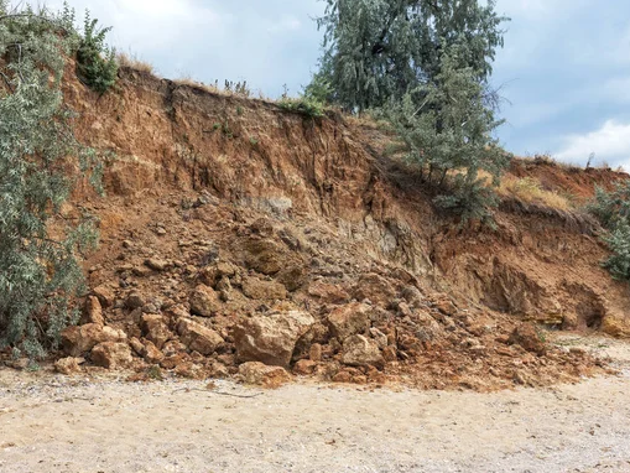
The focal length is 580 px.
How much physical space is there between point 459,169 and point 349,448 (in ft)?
36.4

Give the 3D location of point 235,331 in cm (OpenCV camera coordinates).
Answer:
(-109, 131, 794)

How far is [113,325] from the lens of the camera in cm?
807

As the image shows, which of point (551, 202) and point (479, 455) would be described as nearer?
point (479, 455)

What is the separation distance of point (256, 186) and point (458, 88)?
658 centimetres

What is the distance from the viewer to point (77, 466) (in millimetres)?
4327

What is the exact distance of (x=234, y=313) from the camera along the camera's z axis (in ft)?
28.7

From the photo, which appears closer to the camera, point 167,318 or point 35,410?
point 35,410

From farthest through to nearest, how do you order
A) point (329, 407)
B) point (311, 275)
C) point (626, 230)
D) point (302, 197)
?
point (626, 230) → point (302, 197) → point (311, 275) → point (329, 407)

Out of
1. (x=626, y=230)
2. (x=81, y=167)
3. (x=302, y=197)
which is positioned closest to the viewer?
(x=81, y=167)

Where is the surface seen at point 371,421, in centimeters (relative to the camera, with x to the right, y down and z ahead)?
(59, 193, 603)

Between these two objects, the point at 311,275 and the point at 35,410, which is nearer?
the point at 35,410

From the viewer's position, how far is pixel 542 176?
22.2m

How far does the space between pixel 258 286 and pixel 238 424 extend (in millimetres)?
4056

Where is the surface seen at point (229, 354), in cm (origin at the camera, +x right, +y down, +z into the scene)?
(-116, 160, 782)

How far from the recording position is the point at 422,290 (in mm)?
11069

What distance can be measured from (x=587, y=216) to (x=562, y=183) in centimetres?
440

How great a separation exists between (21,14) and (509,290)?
12.2 meters

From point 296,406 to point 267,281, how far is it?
11.9 ft

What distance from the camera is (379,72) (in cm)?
2102

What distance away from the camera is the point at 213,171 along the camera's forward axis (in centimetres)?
1210

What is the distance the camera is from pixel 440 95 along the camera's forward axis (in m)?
15.7

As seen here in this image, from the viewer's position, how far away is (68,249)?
305 inches
